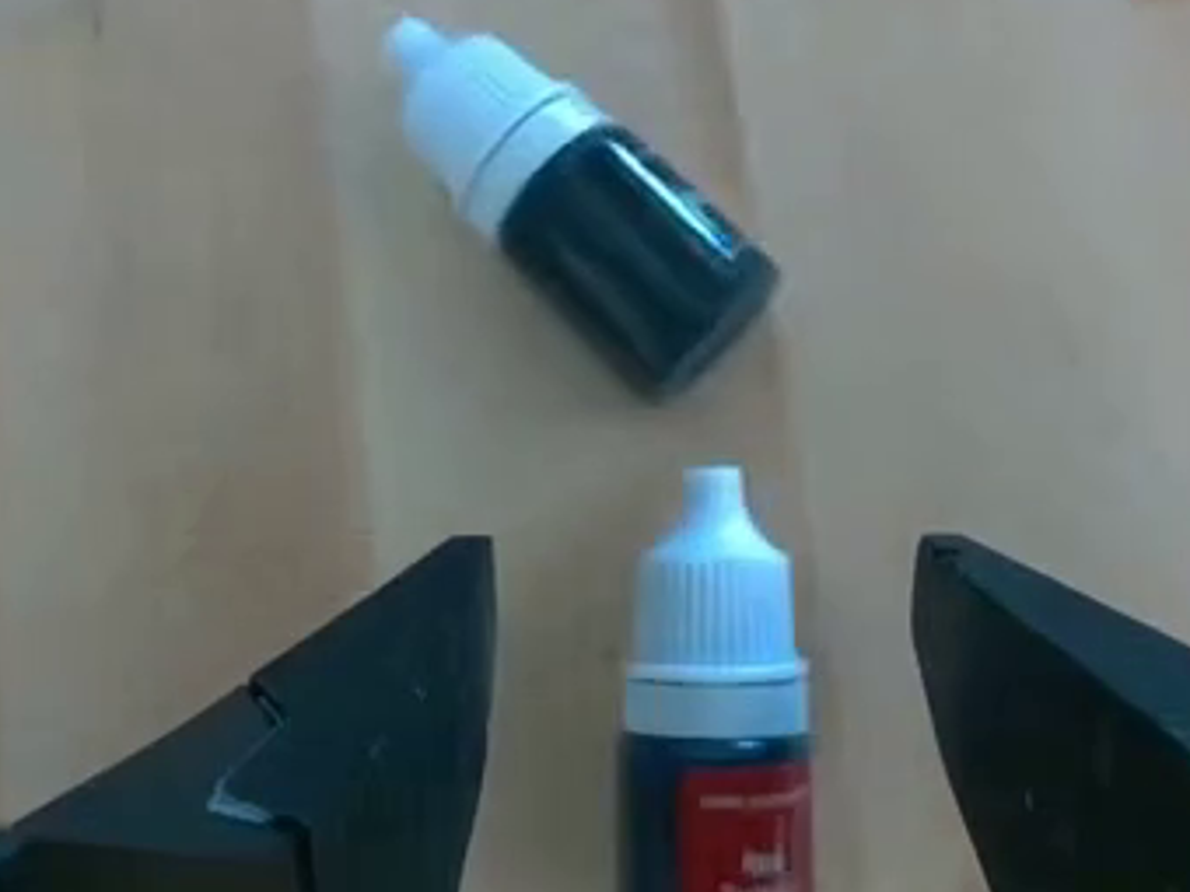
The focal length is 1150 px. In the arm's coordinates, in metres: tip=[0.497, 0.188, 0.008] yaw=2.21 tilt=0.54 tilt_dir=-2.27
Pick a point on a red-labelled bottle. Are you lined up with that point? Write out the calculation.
Red-labelled bottle: at (712, 767)
Going straight down, the gripper lands at: (730, 602)
Offset right in the picture: about -0.001 m
Offset up in the picture: about -0.015 m
Picture right, in the arm's axes = (cos(yaw), sin(yaw)) = (cos(2.21), sin(2.21)) = (-0.597, 0.803)
Picture up, in the arm's axes = (-sin(yaw), cos(yaw)) = (-0.803, -0.597)
Move = offset right * picture right + offset up * picture up = -0.001 * (-0.597, 0.803) + (-0.015) * (-0.803, -0.597) = (0.013, 0.008) m
Target = tip + move = (0.497, 0.188) + (0.013, 0.008) = (0.510, 0.196) m
Distance to move = sqrt(0.013^2 + 0.008^2) = 0.015 m
Lined up (within 0.02 m)? 0.015 < 0.02, so yes
